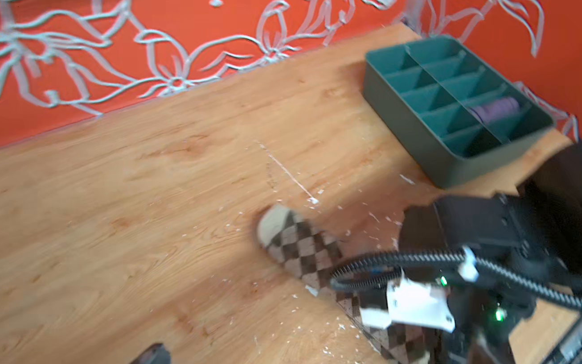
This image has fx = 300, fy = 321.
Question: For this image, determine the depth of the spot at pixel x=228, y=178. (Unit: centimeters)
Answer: 52.2 centimeters.

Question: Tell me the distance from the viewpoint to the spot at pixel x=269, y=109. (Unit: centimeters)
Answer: 62.5 centimeters.

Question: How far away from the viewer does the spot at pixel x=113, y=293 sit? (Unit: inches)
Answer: 16.2 inches.

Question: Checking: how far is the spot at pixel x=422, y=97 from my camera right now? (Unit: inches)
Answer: 22.8 inches.

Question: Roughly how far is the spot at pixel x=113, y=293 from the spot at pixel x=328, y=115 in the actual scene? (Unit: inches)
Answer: 18.0 inches.

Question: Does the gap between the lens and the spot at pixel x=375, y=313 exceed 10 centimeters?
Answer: Yes.

